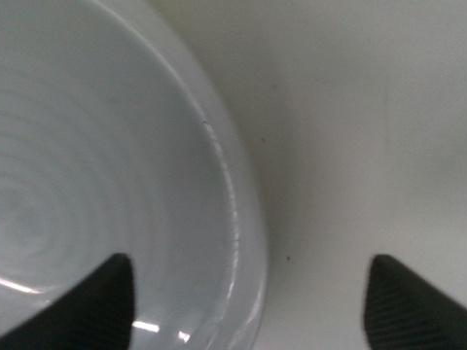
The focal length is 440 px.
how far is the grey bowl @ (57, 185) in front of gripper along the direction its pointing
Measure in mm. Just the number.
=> 45
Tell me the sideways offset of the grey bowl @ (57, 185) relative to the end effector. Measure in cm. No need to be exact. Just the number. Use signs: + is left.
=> +7
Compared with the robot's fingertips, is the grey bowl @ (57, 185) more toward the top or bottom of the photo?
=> top
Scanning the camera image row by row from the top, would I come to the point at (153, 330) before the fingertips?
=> no
